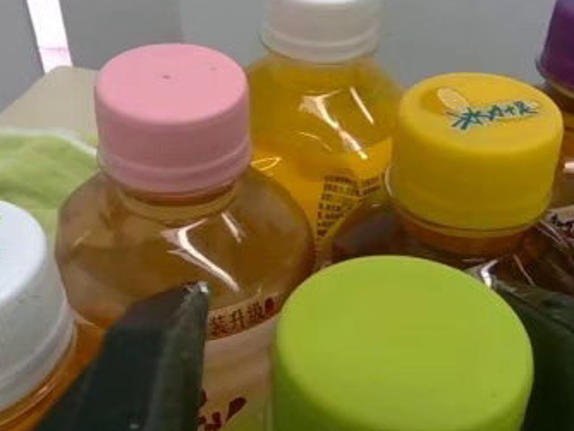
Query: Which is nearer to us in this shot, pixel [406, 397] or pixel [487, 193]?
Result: pixel [406, 397]
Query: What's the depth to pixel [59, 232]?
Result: 15.6 centimetres
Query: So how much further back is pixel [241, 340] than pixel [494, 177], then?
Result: 3.6 centimetres
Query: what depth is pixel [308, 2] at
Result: 17.1 centimetres
